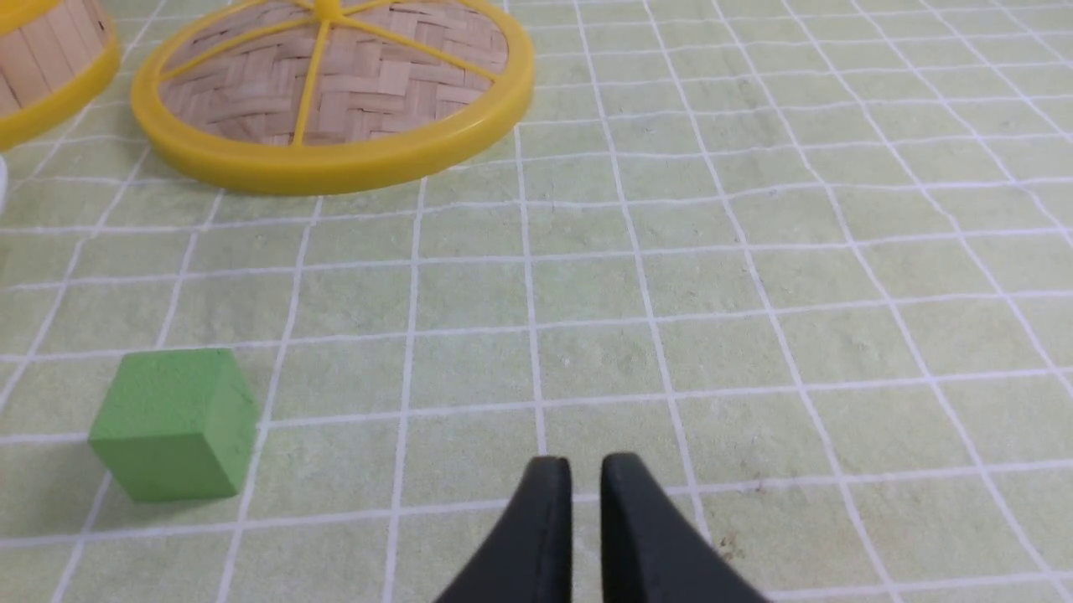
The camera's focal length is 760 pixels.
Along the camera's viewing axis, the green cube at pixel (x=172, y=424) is 22.7 centimeters out.
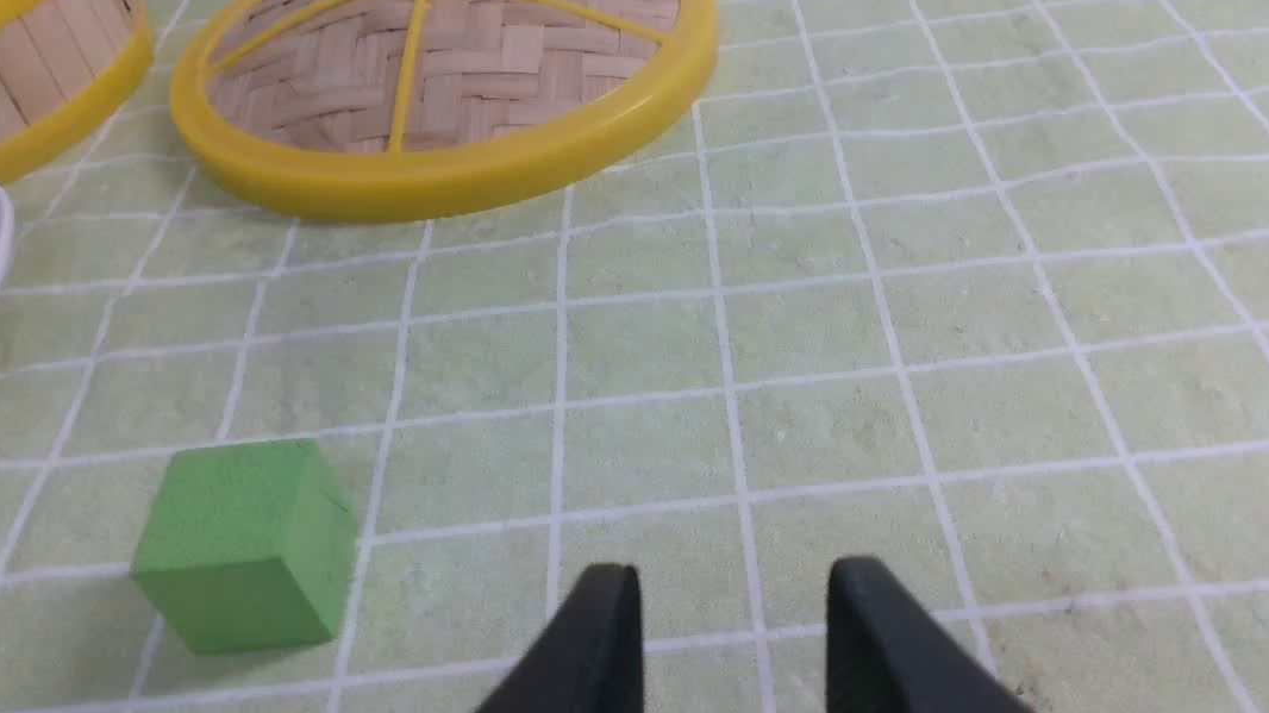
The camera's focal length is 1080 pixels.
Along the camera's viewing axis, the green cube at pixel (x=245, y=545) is 23.5 centimeters out.
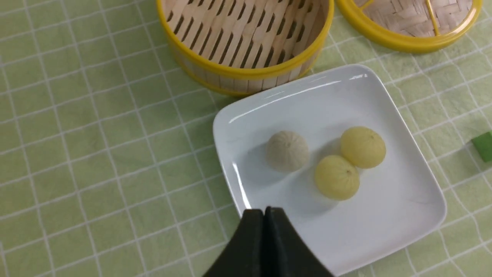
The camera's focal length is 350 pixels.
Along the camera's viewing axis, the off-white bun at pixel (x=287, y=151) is 40.9 centimeters out.
